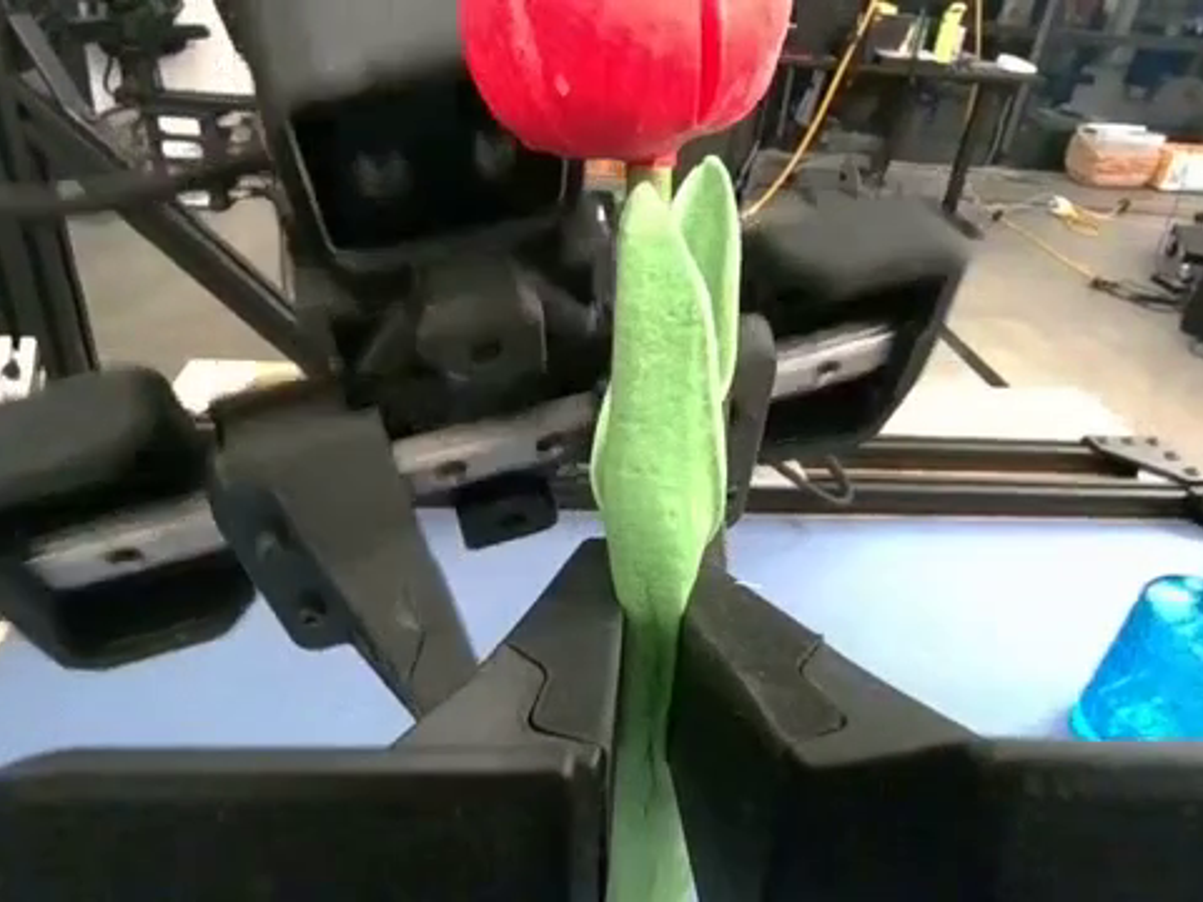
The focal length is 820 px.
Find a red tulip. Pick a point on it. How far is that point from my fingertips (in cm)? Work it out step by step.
Where the fingertips would meet: at (650, 581), depth ≈ 10.9 cm
Red tulip: at (625, 63), depth ≈ 9.0 cm
Ahead = object depth - fingertip depth = 9.0 - 10.9 = -1.9 cm
Right of the fingertips ≈ -0.5 cm
Down from the fingertips ≈ -6.0 cm
Total distance = √(ahead² + right² + down²) = √((-1.9)² + (-0.5)² + (-6.0)²) = 6.3 cm
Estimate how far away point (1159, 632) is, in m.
0.345
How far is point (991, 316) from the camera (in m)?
2.984
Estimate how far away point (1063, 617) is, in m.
0.459
